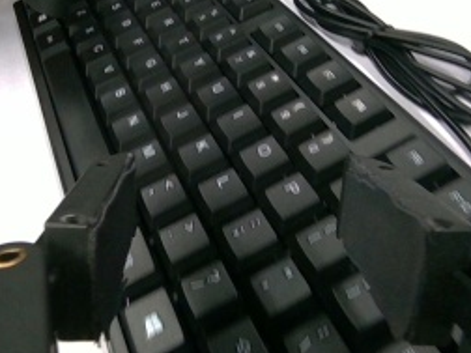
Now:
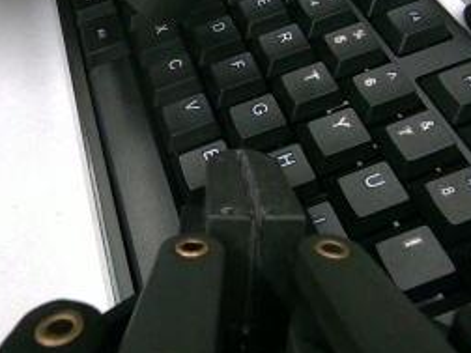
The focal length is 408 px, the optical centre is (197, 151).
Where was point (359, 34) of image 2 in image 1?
[214, 12]
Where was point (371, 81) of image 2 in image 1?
[219, 36]
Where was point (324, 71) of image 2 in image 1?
[191, 36]
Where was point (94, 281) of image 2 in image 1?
[51, 188]
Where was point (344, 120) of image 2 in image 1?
[202, 59]
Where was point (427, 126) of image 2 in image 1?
[251, 54]
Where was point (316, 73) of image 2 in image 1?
[186, 38]
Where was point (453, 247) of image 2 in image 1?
[264, 115]
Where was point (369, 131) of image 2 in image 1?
[220, 65]
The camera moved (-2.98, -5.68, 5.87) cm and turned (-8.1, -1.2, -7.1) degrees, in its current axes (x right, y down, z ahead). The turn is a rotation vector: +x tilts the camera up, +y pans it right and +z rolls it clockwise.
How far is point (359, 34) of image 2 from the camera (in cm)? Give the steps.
Match in image 1: (214, 12)
Lens distortion: small
With the camera's turn undone = (214, 12) rotated by (8.1, 1.2, 7.1) degrees = (246, -52)
Disparity in x = 246 - 359 = -113 px
Pixels from centre = 246 - 197 = 49 px
Depth = (focal length * move right - pixels from centre * move ahead) / disparity = (408 * (-2.98) - 49 * 5.87) / (-113) = (-1215.84 - 287.63) / (-113) = -1503.47 / (-113) = 13.3 cm
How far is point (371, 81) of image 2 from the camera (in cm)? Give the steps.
Match in image 1: (219, 36)
Lens distortion: small
With the camera's turn undone = (219, 36) rotated by (8.1, 1.2, 7.1) degrees = (247, -25)
Disparity in x = 247 - 371 = -124 px
Pixels from centre = 247 - 197 = 50 px
Depth = (focal length * move right - pixels from centre * move ahead) / disparity = (408 * (-2.98) - 50 * 5.87) / (-124) = (-1215.84 - 293.5) / (-124) = -1509.34 / (-124) = 12.2 cm
